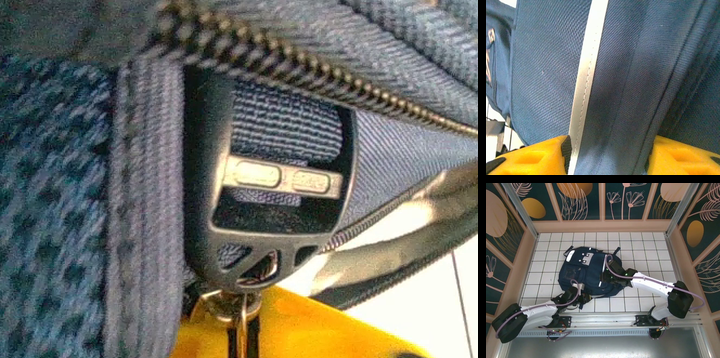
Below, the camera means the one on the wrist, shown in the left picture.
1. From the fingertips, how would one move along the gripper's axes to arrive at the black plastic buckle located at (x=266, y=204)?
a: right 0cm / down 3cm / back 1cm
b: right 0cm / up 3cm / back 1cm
b
